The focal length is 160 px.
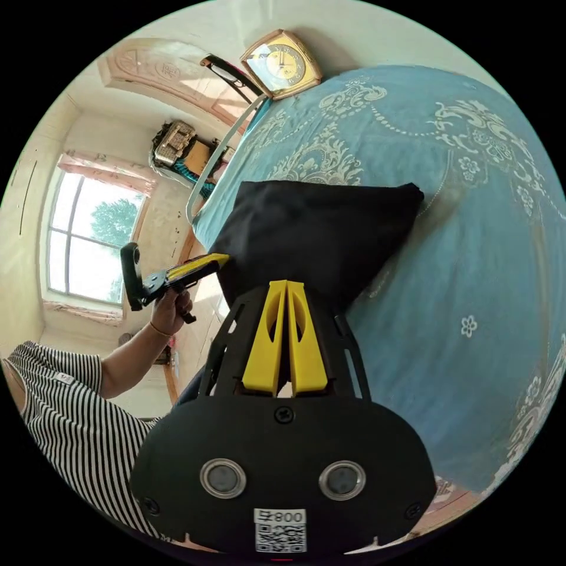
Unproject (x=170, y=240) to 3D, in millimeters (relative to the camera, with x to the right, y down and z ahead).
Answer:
(-2431, -983, 2906)

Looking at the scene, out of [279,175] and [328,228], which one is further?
[279,175]

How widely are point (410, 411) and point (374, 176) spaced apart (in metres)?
0.409

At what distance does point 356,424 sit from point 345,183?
0.385 metres

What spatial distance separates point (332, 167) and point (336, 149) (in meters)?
0.072

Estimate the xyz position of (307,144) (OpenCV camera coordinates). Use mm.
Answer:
(70, -450, 403)

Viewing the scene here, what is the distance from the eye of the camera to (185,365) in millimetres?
2579

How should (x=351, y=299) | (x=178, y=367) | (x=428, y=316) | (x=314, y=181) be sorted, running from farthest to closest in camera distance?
(x=178, y=367), (x=314, y=181), (x=351, y=299), (x=428, y=316)

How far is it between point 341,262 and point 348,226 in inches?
2.40

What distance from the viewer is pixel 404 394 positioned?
0.539 feet

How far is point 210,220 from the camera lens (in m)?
0.751

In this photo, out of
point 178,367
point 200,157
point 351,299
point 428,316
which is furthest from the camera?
point 178,367

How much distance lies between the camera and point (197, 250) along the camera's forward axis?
2.958 m

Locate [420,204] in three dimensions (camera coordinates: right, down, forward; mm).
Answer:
(223, -136, 195)

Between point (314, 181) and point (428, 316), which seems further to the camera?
point (314, 181)

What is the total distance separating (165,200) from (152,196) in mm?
292

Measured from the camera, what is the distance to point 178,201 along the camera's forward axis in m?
2.603

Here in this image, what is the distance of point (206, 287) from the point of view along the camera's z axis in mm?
2279

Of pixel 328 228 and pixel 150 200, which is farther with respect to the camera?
pixel 150 200

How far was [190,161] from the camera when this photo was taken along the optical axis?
1.808 m

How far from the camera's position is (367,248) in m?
0.220

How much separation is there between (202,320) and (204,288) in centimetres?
48.5

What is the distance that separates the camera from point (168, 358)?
3.254 metres
